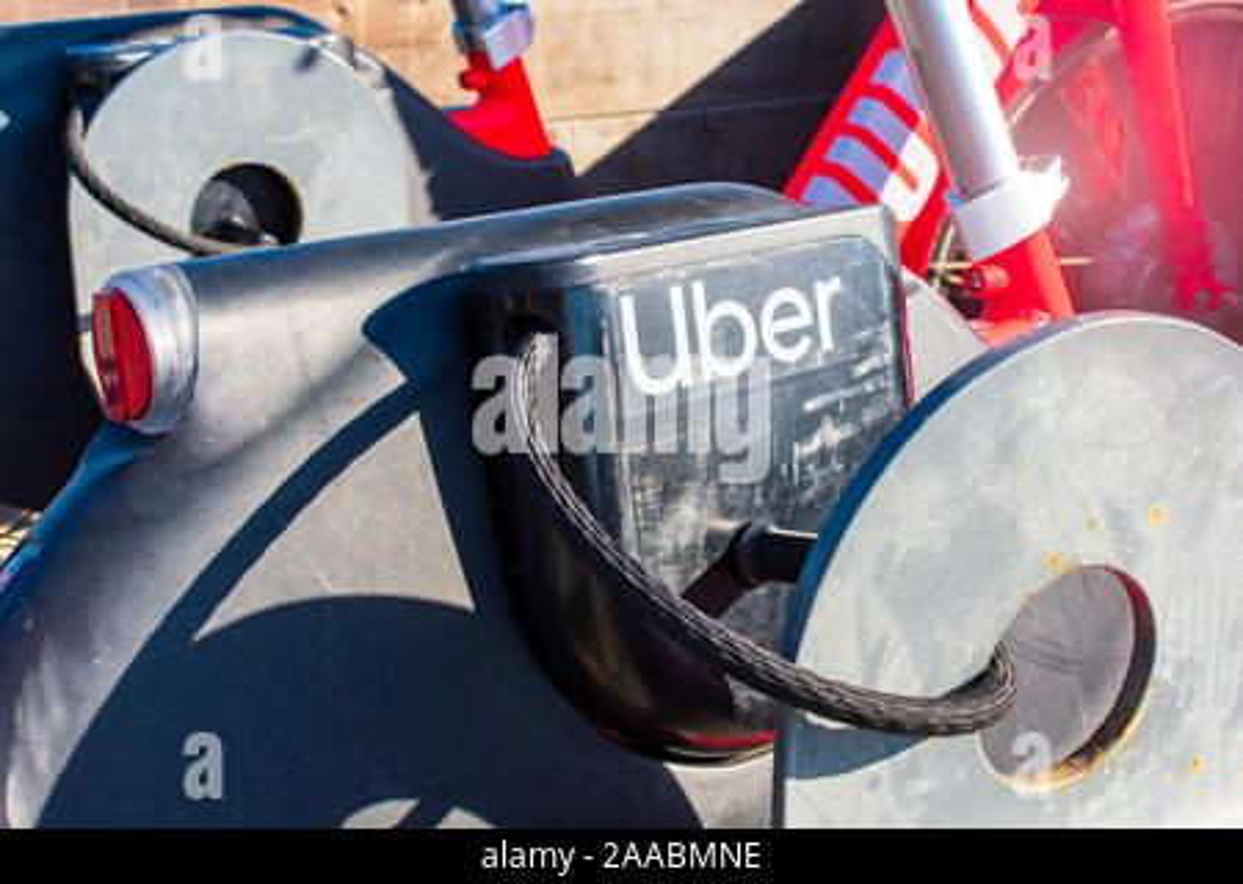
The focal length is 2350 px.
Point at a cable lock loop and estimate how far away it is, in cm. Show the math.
Position in the image: (725, 642)
Edge pixels: (520, 459), (979, 730)
Apparent size = sqrt((979 - 520)^2 + (730 - 459)^2) = 533 px
Physical size: about 21.0 cm
Distance from the camera = focal length * physical size / apparent size = 2350 * 21.0 / 533 = 92.6 cm
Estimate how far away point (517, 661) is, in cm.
105.1
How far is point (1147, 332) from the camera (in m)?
0.990
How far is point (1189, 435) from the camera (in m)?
1.013
